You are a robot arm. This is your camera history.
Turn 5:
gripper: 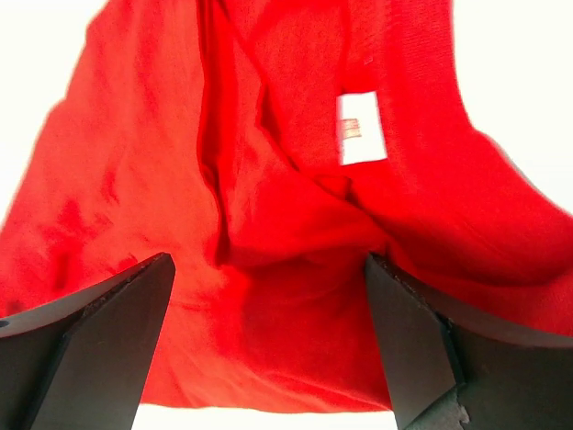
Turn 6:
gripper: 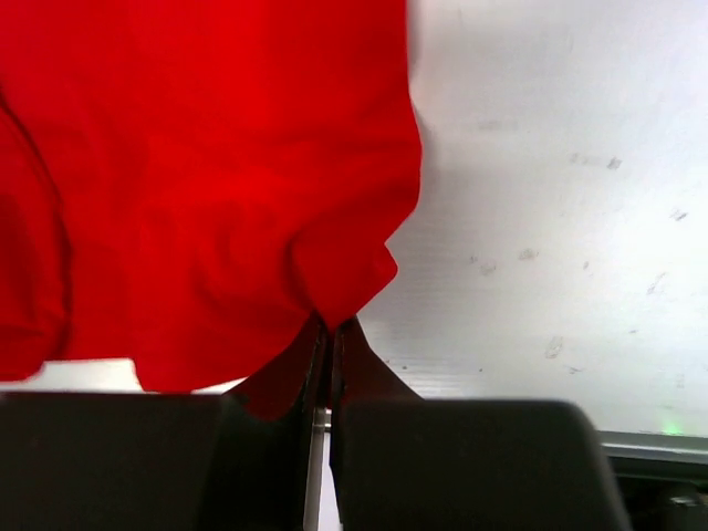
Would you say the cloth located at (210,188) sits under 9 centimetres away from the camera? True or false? False
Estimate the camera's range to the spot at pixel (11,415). 3.3 centimetres
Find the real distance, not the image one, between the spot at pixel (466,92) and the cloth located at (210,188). 9.4 centimetres
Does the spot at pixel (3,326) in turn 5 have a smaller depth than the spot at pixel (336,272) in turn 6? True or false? True
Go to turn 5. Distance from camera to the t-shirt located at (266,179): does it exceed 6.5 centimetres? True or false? True
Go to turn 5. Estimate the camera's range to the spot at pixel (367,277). 14.6 centimetres
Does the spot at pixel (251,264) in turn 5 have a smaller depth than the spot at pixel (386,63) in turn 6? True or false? False
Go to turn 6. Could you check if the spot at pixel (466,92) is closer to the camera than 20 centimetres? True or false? True
